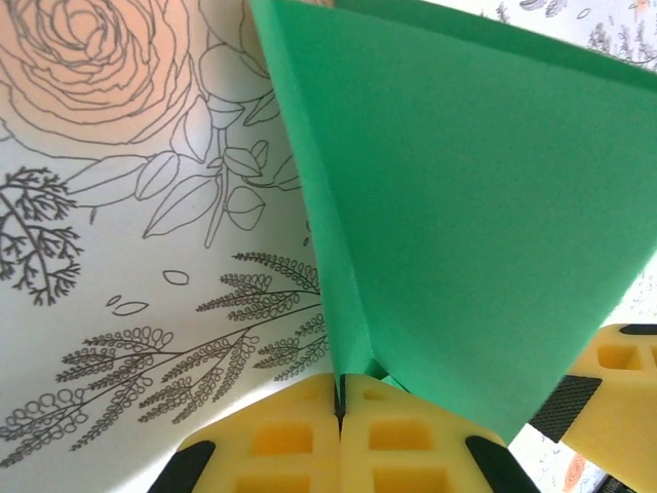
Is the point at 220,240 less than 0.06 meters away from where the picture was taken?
nope
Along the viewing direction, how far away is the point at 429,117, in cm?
7.1 centimeters from the camera.
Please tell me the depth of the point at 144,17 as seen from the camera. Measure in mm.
Roughly 69 millimeters.
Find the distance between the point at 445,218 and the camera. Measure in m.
Looks like 0.078 meters.
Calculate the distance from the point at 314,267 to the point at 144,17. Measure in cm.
~6.4 centimeters
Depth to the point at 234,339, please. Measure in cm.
Estimated at 9.3 centimeters.
